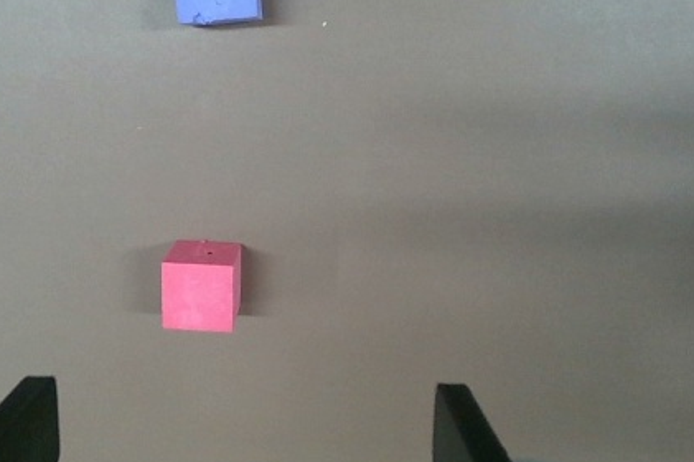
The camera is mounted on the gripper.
- For a 0.032 m opening, is the red-pink cube narrow enough? (Y/N)
- N
- Report the depth value at the red-pink cube.
- about 0.525 m
